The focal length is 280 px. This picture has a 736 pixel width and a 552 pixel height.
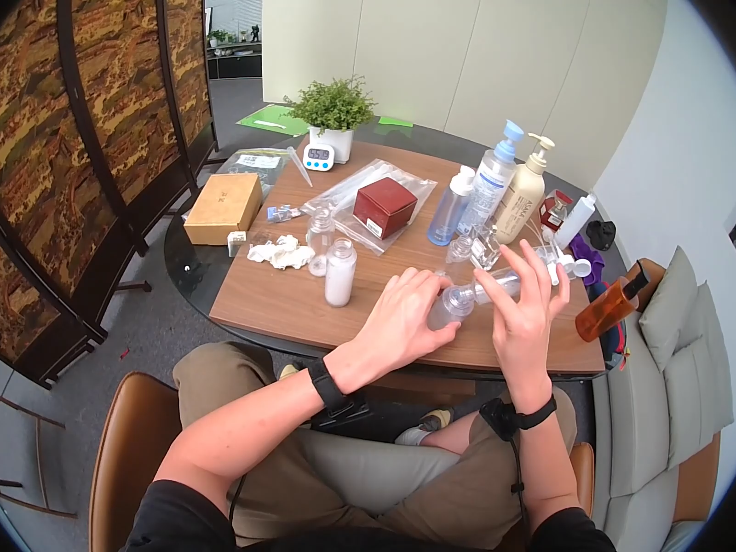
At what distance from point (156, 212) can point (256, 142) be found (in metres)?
0.98

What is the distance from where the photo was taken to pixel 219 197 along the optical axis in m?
0.47

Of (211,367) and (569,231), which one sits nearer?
(211,367)

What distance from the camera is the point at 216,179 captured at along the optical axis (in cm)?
50.2

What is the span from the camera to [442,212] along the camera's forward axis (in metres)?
0.48

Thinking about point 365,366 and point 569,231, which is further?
point 569,231

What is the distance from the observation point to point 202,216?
44.0 cm

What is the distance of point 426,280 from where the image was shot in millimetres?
356

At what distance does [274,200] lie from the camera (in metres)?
0.54

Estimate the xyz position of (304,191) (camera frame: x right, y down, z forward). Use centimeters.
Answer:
(-13.2, -17.9, 56.6)

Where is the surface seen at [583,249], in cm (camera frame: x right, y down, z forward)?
(59.6, -7.2, 60.7)

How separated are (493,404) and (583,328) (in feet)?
0.94

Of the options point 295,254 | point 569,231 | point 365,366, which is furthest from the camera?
point 569,231

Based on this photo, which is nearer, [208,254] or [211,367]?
[211,367]

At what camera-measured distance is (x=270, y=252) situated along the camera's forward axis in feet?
1.40

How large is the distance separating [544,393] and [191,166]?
1807 mm

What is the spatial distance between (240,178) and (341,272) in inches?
12.89

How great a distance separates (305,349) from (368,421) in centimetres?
63.2

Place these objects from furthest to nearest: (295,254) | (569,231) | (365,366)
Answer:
(569,231)
(295,254)
(365,366)

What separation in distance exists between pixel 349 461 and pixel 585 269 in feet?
2.25

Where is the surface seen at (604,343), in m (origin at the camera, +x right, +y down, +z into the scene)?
(0.552, 0.155, 0.470)

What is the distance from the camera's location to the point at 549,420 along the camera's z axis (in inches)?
11.28

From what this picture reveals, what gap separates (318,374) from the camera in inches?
11.76
